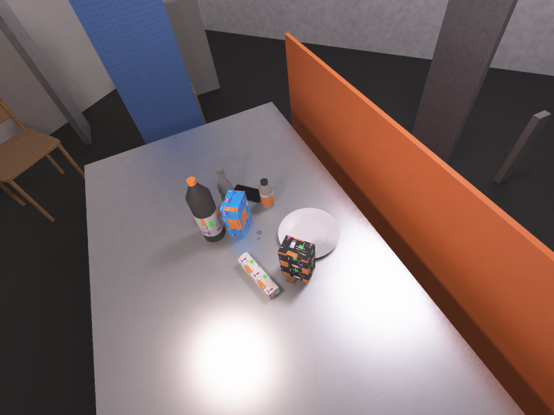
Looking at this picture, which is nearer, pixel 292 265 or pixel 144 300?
pixel 292 265

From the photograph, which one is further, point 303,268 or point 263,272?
point 263,272

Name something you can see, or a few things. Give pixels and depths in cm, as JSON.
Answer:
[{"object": "box", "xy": [297, 259], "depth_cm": 99.9}, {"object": "plate", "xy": [311, 229], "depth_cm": 123.9}, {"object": "bottle", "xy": [266, 194], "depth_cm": 126.2}]

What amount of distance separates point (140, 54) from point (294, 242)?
166.5cm

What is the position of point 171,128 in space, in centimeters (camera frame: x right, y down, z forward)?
(-79.4, -59.1, 238.2)

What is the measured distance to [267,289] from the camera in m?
1.063

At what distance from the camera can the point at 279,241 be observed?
47.39 inches

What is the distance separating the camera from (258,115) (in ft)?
5.779

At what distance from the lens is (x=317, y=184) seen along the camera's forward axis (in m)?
1.390

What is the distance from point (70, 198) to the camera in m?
2.504

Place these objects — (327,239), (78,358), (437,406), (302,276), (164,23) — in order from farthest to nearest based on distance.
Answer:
(164,23), (78,358), (327,239), (302,276), (437,406)

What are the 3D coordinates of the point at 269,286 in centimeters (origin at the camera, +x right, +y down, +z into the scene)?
(-2.7, 26.7, 106.9)

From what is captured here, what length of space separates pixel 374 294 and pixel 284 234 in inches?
15.19

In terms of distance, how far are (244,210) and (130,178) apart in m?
0.691

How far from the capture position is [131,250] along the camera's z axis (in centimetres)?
127.1

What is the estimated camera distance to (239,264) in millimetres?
1174

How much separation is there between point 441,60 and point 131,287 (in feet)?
6.849

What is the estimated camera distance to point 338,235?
1.192 metres
